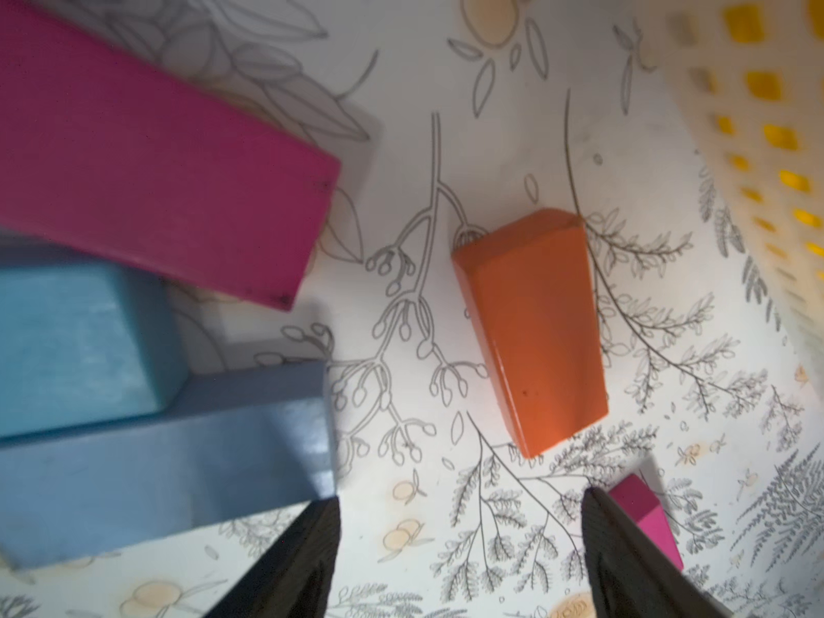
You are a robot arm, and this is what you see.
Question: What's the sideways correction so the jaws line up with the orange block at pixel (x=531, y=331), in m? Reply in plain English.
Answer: The lateral move that lines the hand up with the orange block at pixel (x=531, y=331) is 0.018m to the right.

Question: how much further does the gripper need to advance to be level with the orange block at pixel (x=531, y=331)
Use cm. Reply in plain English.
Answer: The approach-axis offset between the TCP and the orange block at pixel (x=531, y=331) is 1.1cm.

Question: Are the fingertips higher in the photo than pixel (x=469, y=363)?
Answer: No.

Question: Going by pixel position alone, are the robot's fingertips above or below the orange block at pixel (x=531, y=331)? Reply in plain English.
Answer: In the picture, the robot's fingertips are below the orange block at pixel (x=531, y=331).

